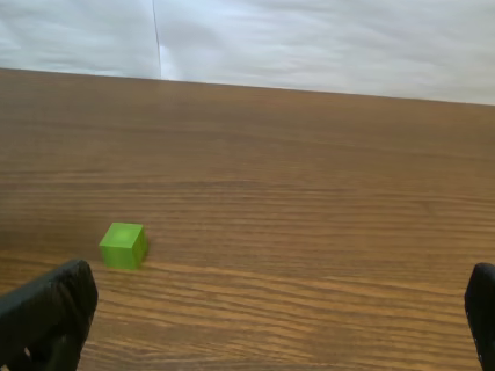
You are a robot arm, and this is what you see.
Looking down the gripper's axis, the fingertips are behind the green cube by 6.6in.
The horizontal offset in the image from the tool tip to the green cube is 5.1in to the left.
